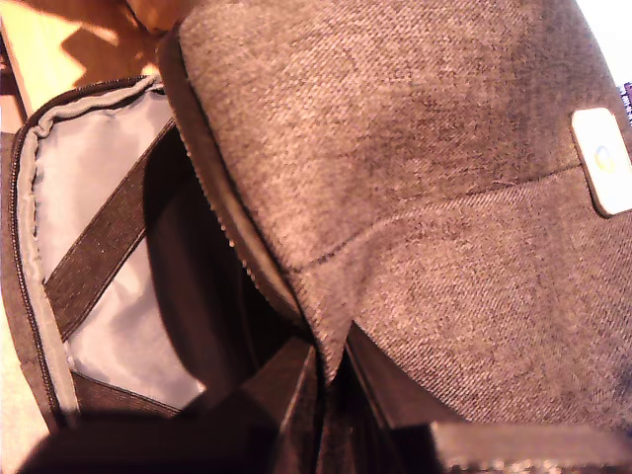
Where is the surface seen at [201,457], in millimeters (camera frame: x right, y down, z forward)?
(-14, 25, 52)

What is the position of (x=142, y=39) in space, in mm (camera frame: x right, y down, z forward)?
(-151, -169, 378)

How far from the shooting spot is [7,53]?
315 mm

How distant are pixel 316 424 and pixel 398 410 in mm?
31

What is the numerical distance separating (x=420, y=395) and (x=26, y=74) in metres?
0.359

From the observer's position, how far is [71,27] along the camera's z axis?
1.128 feet

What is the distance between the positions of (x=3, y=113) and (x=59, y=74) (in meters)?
0.050

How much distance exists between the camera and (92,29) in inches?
13.93

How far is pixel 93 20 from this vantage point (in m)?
0.355

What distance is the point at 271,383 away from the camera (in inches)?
3.60

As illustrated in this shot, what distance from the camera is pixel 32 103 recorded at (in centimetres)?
31.8

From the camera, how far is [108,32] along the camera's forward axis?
0.360 meters

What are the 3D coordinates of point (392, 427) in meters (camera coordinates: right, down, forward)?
(0.012, 0.031, 0.075)

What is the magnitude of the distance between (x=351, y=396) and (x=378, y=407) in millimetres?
26

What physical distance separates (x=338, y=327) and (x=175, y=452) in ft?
0.218

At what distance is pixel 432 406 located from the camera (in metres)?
0.084

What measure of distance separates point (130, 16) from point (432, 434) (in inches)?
16.52

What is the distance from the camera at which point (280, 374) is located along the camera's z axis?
9.5 cm
